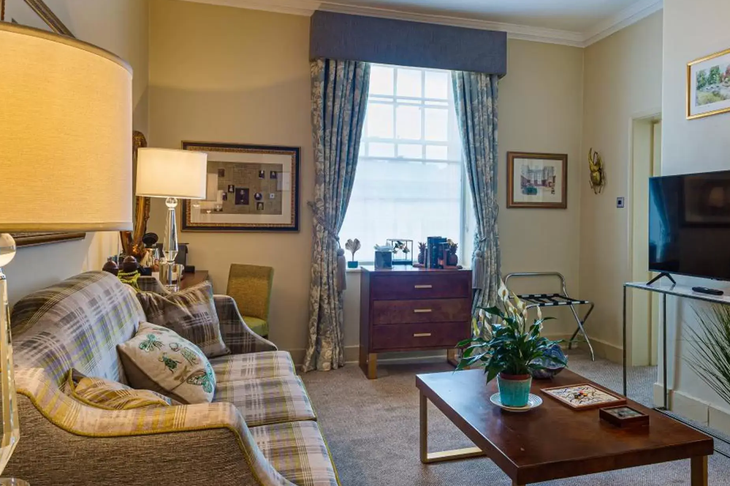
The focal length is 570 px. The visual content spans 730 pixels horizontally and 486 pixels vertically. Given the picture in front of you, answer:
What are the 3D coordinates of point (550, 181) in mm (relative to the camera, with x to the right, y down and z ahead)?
(1742, -575, 5169)

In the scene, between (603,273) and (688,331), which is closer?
(688,331)

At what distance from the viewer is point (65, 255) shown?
2628 mm

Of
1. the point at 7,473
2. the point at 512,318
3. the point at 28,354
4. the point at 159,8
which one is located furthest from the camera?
the point at 159,8

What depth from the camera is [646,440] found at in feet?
6.43

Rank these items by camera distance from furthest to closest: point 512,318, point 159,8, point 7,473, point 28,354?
point 159,8, point 512,318, point 28,354, point 7,473

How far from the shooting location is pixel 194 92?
15.0 feet

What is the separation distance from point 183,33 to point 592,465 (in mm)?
4140

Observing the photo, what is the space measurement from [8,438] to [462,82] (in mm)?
4520

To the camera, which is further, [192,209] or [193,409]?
[192,209]

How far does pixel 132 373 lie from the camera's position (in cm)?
216

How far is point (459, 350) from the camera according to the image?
4.53 meters

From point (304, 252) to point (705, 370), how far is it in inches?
119

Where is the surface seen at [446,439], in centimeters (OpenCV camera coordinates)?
(46, 108, 317)

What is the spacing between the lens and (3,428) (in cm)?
94

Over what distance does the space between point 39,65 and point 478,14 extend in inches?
179

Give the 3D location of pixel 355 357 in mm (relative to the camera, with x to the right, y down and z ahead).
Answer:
(-61, 965, 4916)

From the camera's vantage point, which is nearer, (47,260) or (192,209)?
(47,260)

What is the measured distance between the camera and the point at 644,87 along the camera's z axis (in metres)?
4.35

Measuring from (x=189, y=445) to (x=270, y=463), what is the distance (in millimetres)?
355

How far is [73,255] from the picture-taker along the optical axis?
2.78m

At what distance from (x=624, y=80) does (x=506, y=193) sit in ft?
4.50

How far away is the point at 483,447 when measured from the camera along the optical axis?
205 cm
